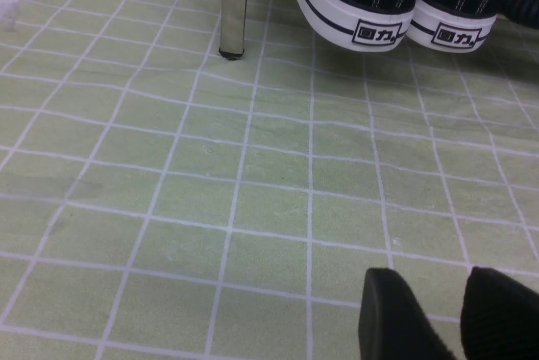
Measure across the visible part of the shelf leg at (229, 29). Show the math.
True span ≈ 2.1 cm
Edges: (220, 29), (244, 30)
Apparent span = √((244 - 220)² + (30 - 29)²) = 24 px
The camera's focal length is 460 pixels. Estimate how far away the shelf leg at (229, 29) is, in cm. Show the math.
Depth = focal length · true span / apparent span = 460 · 2.1 / 24 = 40.2 cm
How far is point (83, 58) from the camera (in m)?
0.381
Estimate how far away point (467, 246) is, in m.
0.286
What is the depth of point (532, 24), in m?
0.352
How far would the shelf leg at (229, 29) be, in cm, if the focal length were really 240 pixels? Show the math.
Depth = focal length · true span / apparent span = 240 · 2.1 / 24 = 21.0 cm
